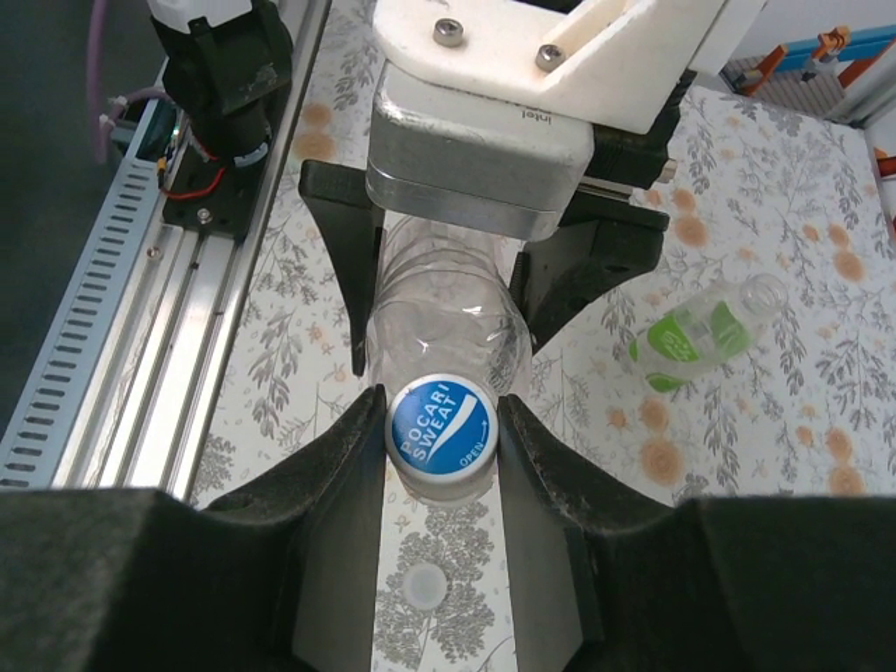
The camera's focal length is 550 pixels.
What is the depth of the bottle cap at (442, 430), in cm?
13.6
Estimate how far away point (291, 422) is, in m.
0.433
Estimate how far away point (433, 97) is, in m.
0.098
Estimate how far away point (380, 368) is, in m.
0.191
